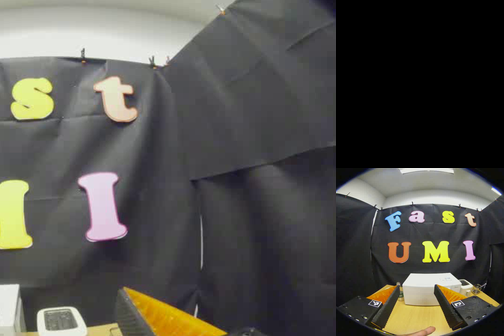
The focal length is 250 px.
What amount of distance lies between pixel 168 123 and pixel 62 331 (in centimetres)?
107.9

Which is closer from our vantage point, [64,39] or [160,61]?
[64,39]

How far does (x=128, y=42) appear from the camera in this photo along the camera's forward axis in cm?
141.3

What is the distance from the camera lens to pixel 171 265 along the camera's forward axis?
1.004m

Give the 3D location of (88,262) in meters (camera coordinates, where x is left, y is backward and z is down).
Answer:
(0.285, -0.830, 0.418)

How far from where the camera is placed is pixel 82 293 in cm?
78.4

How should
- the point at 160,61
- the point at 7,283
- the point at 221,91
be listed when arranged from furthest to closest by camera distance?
the point at 160,61, the point at 221,91, the point at 7,283

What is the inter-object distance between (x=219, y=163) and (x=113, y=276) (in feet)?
2.234

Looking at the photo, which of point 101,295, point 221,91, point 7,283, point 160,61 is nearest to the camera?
point 7,283

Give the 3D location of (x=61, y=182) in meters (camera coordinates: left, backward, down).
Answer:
(0.414, -0.873, 0.065)

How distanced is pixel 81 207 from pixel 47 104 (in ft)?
1.800

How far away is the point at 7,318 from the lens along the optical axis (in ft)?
1.060

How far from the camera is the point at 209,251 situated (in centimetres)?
104.0

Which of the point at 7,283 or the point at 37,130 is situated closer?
the point at 7,283

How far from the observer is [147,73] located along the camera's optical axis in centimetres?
129.5

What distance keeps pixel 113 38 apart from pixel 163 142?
88.9 centimetres

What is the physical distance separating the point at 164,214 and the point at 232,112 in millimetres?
570

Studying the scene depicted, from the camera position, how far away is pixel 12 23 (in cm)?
102.1

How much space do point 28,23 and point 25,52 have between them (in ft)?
1.184

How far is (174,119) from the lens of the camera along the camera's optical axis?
123.4 centimetres

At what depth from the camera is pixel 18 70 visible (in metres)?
0.922

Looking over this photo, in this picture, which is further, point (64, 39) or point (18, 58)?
point (64, 39)

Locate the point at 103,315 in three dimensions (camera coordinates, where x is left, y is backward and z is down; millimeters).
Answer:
(197, -800, 680)
